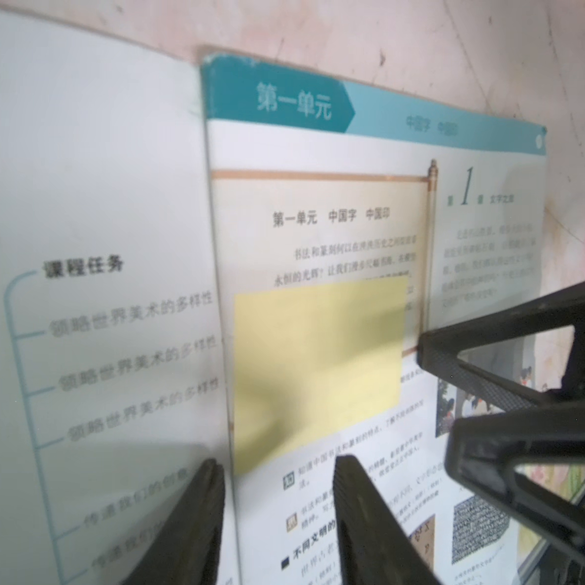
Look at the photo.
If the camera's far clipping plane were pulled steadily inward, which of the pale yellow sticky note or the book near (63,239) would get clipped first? the pale yellow sticky note
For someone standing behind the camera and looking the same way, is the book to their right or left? left
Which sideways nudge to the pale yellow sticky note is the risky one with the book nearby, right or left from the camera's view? left
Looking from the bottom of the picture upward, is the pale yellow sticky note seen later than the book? no
